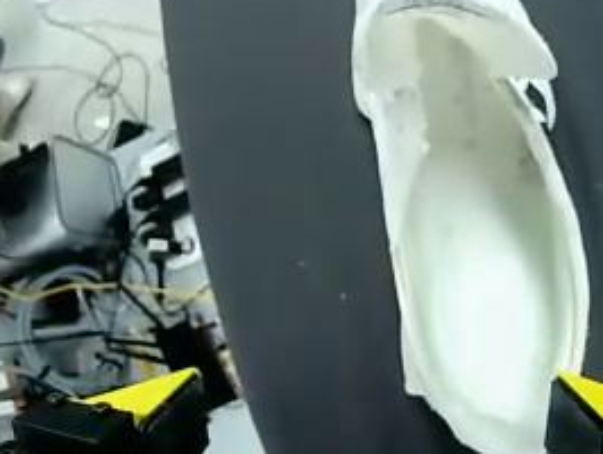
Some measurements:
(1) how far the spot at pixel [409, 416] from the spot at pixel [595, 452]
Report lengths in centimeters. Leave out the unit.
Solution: 20.4
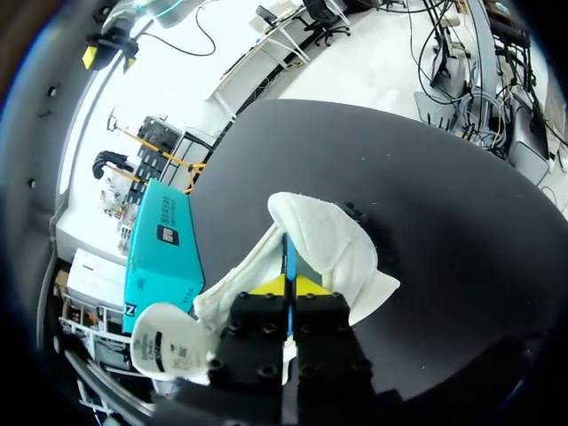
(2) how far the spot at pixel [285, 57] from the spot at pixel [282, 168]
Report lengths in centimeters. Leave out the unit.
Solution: 333.3
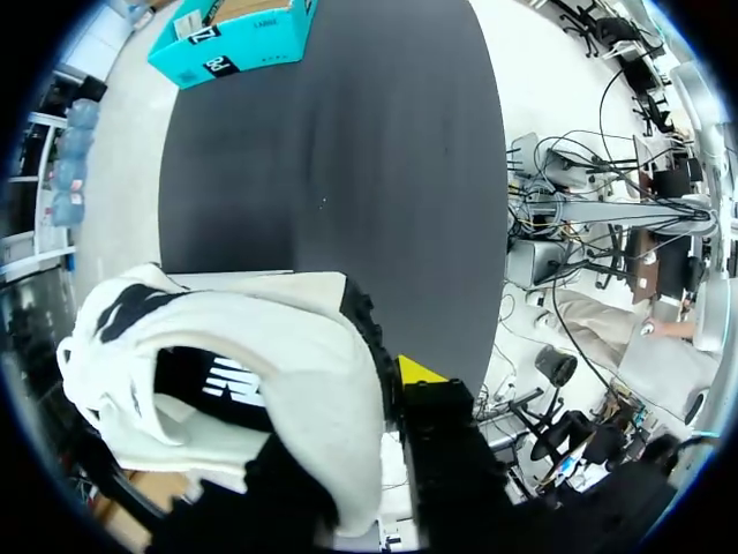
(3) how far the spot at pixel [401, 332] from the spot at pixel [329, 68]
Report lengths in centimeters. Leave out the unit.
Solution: 52.4
